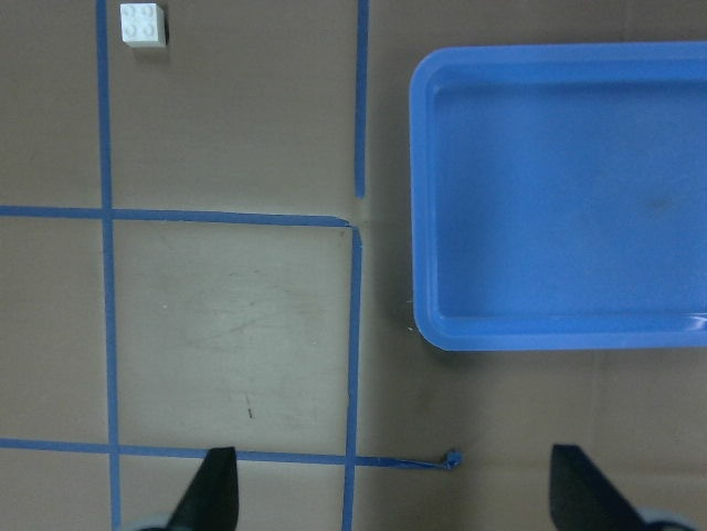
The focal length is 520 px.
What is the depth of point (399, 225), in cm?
48.0
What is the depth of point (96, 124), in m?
0.464
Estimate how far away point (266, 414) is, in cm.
51.3
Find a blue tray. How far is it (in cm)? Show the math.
Position in the image: (558, 155)
Edge pixels: (557, 46), (563, 348)
Apparent span = √((563 − 557)² + (348 − 46)²) = 302 px
Physical span ≈ 26.1 cm
Depth = focal length × physical span / apparent span = 520 × 26.1 / 302 = 44.9 cm
